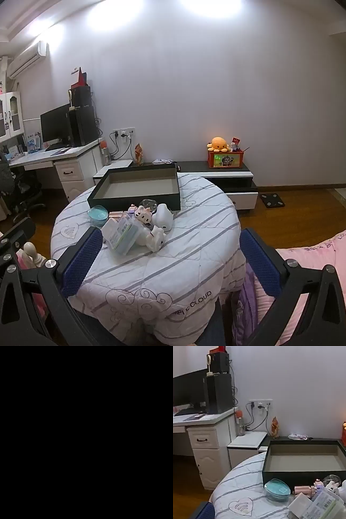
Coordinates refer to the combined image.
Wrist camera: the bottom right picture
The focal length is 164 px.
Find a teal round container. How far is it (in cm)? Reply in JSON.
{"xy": [276, 490], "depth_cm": 41.4}
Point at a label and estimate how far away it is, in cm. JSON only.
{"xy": [317, 511], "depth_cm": 32.0}
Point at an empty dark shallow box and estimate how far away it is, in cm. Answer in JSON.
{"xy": [308, 460], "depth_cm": 60.7}
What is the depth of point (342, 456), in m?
0.578
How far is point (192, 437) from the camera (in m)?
1.287
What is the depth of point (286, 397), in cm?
158.3
